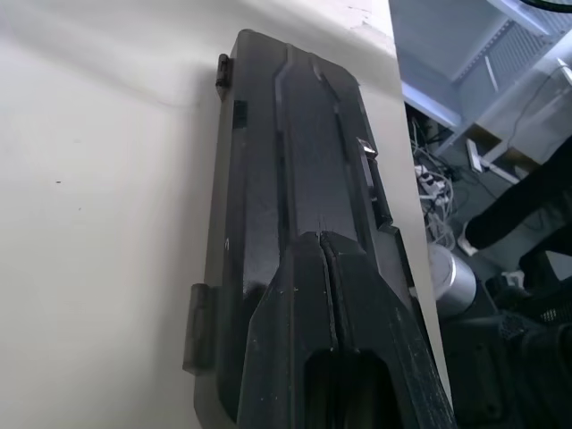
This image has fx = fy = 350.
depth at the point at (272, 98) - 17.1 centimeters
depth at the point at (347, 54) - 31.0 centimeters
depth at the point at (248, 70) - 17.6 centimeters
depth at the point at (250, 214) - 12.6 centimeters
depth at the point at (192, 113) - 19.6 centimeters
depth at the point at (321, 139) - 16.8 centimeters
